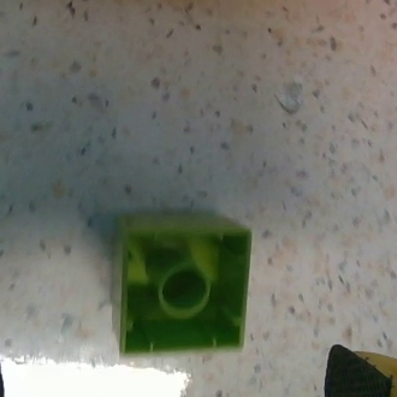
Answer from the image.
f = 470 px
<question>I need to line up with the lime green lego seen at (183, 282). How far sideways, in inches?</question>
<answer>0.2 inches right</answer>
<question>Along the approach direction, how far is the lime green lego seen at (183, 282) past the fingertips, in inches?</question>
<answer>1.1 inches</answer>
